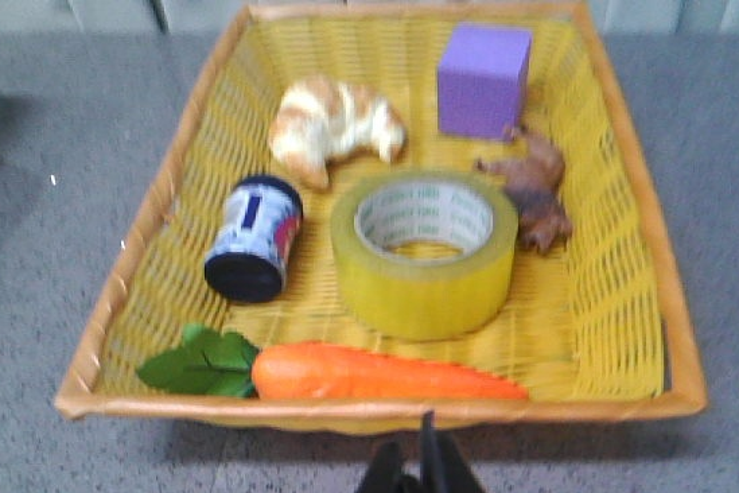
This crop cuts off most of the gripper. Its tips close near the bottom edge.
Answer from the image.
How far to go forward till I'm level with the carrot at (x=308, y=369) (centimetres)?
19.7 cm.
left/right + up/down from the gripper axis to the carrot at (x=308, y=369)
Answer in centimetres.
To center the carrot at (x=308, y=369) on the tool axis, the gripper moves 5.2 cm to the left and 7.3 cm down.
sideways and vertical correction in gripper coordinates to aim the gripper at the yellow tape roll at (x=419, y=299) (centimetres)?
Move the gripper 0.3 cm to the right and 5.1 cm down.
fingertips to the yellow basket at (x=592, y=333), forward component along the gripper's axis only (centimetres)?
The yellow basket at (x=592, y=333) is 24.6 cm ahead.
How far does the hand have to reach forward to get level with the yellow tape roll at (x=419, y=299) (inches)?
Around 9.4 in forward.
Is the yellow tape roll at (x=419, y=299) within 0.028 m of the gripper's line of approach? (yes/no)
no
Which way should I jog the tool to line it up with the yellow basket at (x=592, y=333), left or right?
Going by the photo, right.
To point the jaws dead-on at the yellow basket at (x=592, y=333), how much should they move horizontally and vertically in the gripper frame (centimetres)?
Aligning the claw with the yellow basket at (x=592, y=333) in the gripper frame takes 10.0 cm to the right and 7.3 cm down.
